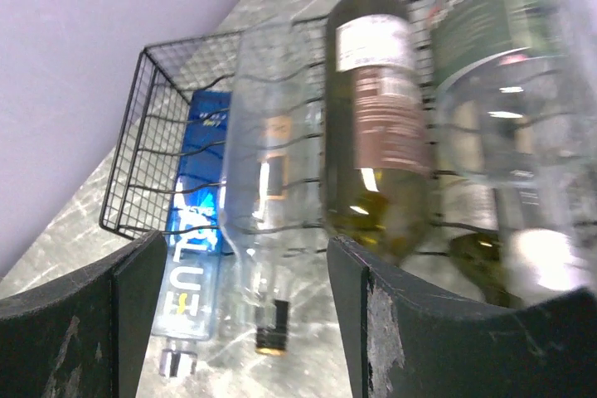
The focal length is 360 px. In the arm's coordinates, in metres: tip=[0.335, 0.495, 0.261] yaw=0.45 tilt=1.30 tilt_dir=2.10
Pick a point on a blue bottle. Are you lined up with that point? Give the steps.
Blue bottle: at (186, 308)
Where the gripper would land if lowered straight down: (328, 311)
Gap right in the picture ≈ -0.121 m
Gap up in the picture ≈ -0.002 m
Picture right, in the arm's axes = (cos(yaw), sin(yaw)) = (cos(0.45), sin(0.45)) = (0.900, 0.435)
Picture up, in the arm's axes = (-sin(yaw), cos(yaw)) = (-0.435, 0.900)
Move = gap right * picture right + gap up * picture up = -0.121 * (0.900, 0.435) + (-0.002) * (-0.435, 0.900) = (-0.108, -0.054) m
Target = tip + move = (0.335, 0.495) + (-0.108, -0.054) = (0.227, 0.441) m
Length of the move = sqrt((-0.108)^2 + (-0.054)^2) = 0.121 m
Lined up (within 0.02 m)? 0.121 >= 0.02, so no
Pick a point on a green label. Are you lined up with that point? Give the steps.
Green label: at (482, 29)
Where the gripper would land if lowered straight down: (328, 311)
Gap right in the picture ≈ 0.133 m
Gap up in the picture ≈ 0.141 m
Picture right, in the arm's axes = (cos(yaw), sin(yaw)) = (cos(0.45), sin(0.45)) = (0.900, 0.435)
Picture up, in the arm's axes = (-sin(yaw), cos(yaw)) = (-0.435, 0.900)
Move = gap right * picture right + gap up * picture up = 0.133 * (0.900, 0.435) + 0.141 * (-0.435, 0.900) = (0.058, 0.185) m
Target = tip + move = (0.335, 0.495) + (0.058, 0.185) = (0.393, 0.680) m
Length of the move = sqrt(0.058^2 + 0.185^2) = 0.194 m
Lined up (within 0.02 m)? 0.194 >= 0.02, so no
